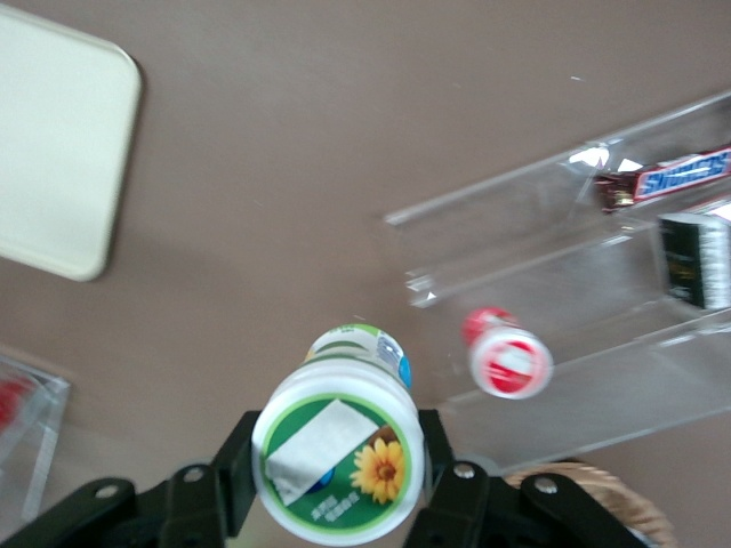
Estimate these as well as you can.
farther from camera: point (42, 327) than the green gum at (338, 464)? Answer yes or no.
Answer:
Yes
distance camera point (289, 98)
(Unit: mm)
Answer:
476 millimetres
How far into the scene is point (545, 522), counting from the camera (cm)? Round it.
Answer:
9 centimetres
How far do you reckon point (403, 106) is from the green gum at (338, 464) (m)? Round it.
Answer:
0.42 metres
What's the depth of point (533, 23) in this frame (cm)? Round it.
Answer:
45 centimetres
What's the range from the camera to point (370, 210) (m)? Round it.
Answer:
0.49 metres
